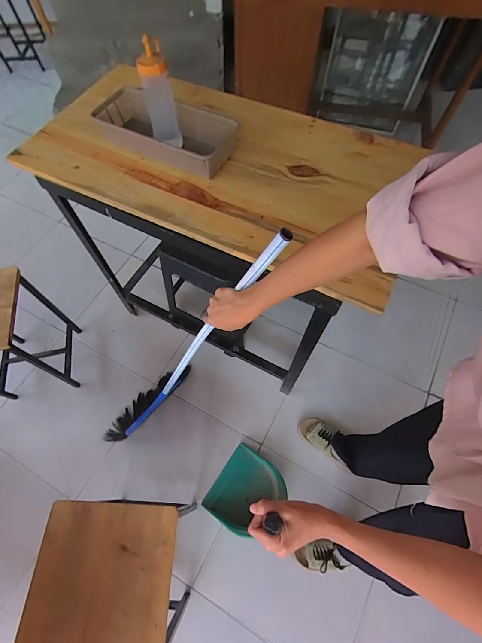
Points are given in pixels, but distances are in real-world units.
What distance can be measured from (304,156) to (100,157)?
1.684 ft

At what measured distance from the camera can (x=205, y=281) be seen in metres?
0.95

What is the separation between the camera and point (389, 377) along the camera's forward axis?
124.9 cm

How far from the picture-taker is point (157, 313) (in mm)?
1214

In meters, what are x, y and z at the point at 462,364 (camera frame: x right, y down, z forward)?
(0.348, 0.069, 0.478)

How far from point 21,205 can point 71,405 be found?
4.153 ft

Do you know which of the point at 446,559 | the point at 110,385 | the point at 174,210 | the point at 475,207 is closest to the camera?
the point at 475,207

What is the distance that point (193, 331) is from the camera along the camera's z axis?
1184 mm

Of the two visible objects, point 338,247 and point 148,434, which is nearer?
point 338,247

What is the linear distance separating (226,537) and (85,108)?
4.805 feet

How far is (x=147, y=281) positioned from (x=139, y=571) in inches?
43.79

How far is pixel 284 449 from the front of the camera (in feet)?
3.63

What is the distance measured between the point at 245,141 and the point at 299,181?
0.669 ft

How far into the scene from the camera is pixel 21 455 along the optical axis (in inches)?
41.32

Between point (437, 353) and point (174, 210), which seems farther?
point (437, 353)

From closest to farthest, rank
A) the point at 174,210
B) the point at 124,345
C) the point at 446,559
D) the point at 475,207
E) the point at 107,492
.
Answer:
1. the point at 475,207
2. the point at 446,559
3. the point at 174,210
4. the point at 107,492
5. the point at 124,345

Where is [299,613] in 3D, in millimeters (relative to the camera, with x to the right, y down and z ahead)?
(196, 981, 952)

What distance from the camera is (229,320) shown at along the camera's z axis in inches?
19.87

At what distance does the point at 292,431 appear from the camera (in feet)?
3.75

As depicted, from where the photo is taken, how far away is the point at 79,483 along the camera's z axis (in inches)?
39.55

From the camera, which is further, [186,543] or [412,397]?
[412,397]

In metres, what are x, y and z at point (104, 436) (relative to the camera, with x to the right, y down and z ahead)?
(-0.504, 0.426, 1.070)

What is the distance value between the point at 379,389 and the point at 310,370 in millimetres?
301
